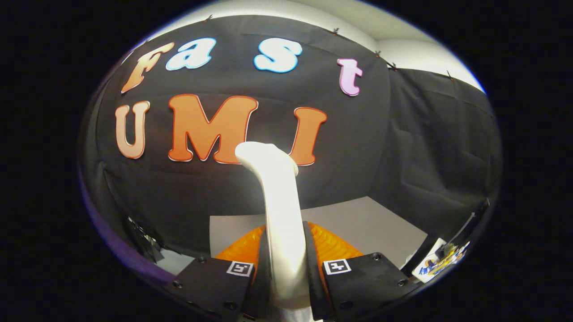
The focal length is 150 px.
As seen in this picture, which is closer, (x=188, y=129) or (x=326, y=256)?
(x=326, y=256)

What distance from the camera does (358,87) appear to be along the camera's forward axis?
0.619 m

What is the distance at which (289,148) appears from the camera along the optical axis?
0.613 m

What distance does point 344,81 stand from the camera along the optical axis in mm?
582

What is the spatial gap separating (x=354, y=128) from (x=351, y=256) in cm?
74.4

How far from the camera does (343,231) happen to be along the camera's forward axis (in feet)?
1.019

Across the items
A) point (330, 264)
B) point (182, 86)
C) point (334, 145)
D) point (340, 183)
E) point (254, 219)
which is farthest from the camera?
point (340, 183)

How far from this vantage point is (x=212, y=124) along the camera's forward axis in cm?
46.3

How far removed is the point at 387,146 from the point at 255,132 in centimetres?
83.3

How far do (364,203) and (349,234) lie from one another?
0.215 metres

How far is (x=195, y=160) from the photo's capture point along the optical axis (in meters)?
0.486

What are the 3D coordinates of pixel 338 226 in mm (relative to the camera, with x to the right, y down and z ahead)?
(123, 175, 332)

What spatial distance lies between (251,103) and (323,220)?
50.7 cm

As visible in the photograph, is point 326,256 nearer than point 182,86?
Yes

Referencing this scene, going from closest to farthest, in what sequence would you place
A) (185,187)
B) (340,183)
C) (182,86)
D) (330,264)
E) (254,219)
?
(330,264)
(254,219)
(182,86)
(185,187)
(340,183)

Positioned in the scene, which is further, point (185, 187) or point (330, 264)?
point (185, 187)

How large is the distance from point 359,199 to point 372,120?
536mm

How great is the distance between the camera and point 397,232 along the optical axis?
294 mm

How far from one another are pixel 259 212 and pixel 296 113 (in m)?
0.541

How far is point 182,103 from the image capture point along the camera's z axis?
38.9 cm

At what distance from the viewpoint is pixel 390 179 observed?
848 millimetres

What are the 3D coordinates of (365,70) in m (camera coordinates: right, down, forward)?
(0.449, -0.658, 0.597)

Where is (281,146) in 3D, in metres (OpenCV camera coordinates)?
(-0.038, -0.098, 0.597)
